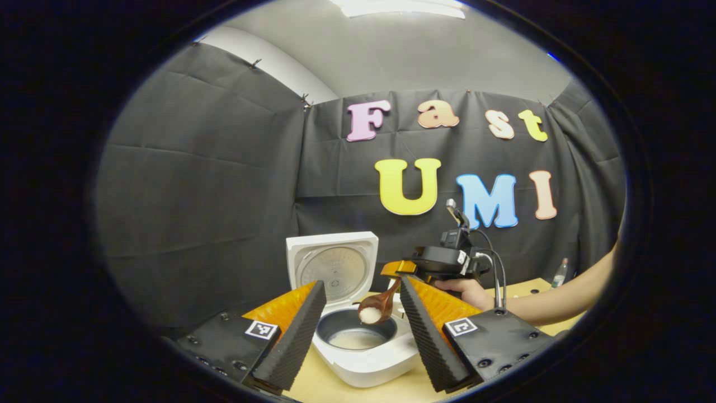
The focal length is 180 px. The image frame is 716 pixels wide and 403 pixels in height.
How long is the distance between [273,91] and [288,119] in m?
0.267

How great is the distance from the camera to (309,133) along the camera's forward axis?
3.701 feet

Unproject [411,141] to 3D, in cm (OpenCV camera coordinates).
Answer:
(30.5, -40.3, 92.3)

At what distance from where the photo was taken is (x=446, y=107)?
849mm

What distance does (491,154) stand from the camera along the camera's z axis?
2.416 feet

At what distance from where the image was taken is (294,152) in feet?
3.521

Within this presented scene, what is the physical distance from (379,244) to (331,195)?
16.27 inches

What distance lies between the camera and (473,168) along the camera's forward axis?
785 millimetres

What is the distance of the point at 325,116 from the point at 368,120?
1.080 ft

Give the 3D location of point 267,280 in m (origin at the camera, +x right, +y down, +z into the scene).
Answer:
(-0.493, 0.475, 0.801)

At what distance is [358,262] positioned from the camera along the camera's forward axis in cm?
48.4

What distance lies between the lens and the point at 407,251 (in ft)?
2.906

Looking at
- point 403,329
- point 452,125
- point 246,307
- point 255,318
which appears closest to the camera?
point 255,318

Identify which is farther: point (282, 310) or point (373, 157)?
point (373, 157)

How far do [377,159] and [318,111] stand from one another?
67.5 cm

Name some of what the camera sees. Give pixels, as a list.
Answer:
- bright ceiling lamp (400, 6)

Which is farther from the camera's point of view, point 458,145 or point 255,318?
point 458,145

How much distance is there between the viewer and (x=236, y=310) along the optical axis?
0.578 m
